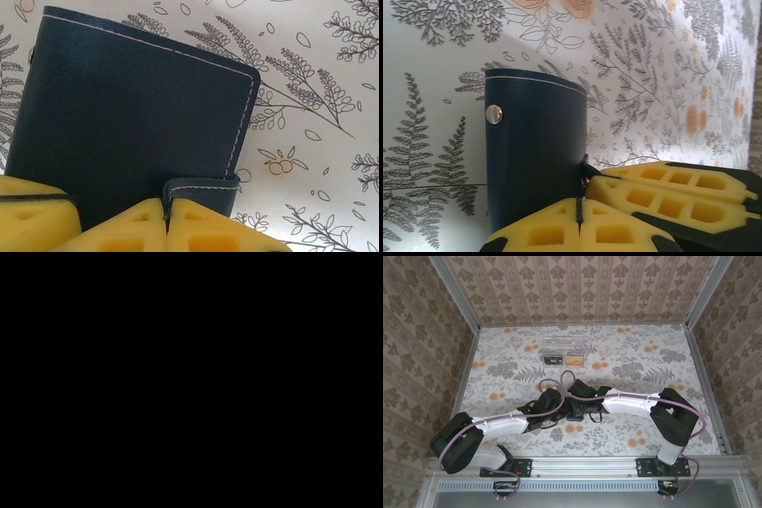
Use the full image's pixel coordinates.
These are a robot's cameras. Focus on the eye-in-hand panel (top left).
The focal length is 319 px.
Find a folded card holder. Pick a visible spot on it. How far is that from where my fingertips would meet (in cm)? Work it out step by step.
Where the fingertips would meet: pixel (166, 216), depth ≈ 9.3 cm
Folded card holder: pixel (119, 112), depth ≈ 9.7 cm
Forward = object depth − fingertip depth = 9.7 − 9.3 = 0.4 cm
Right of the fingertips ≈ -1.4 cm
Down from the fingertips ≈ -3.0 cm
Total distance = √(forward² + right² + down²) = √(0.4² + (-1.4)² + (-3.0)²) = 3.3 cm
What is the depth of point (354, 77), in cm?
11.9
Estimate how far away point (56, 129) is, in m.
0.095
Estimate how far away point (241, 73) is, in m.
0.108
